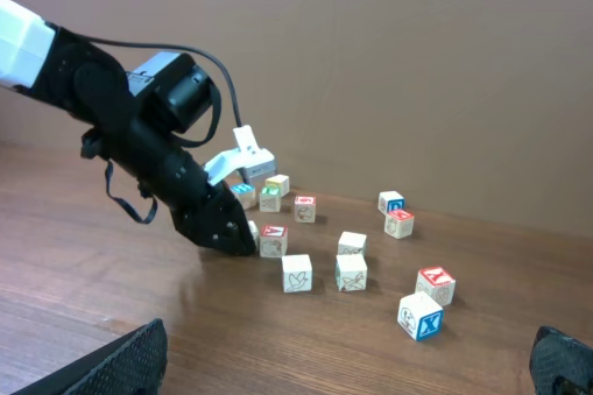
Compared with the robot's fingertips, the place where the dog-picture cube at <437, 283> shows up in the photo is higher.
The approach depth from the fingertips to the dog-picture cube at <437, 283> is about 252 mm.
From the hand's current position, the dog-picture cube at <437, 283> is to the right.
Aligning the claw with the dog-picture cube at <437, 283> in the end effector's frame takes 90 mm right and 166 mm down.
